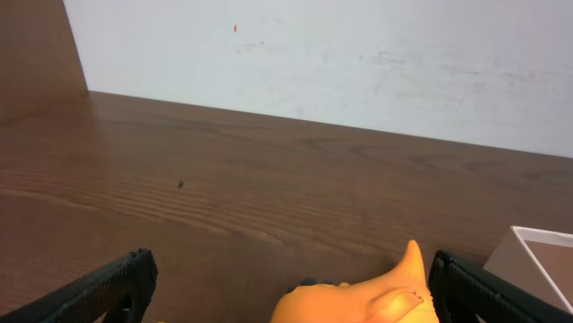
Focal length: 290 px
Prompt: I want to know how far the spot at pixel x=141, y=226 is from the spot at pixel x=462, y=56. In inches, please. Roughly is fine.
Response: Somewhere around 23 inches.

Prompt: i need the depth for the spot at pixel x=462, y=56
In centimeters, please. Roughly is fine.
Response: 51 centimeters.

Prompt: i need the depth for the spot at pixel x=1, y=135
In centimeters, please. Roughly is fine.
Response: Depth: 46 centimeters.

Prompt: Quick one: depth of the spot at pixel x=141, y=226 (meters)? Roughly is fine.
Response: The camera is 0.33 meters from the spot at pixel x=141, y=226.

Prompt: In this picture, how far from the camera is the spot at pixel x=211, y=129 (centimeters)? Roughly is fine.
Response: 54 centimeters, roughly.

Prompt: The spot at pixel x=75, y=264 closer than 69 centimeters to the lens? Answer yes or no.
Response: Yes.

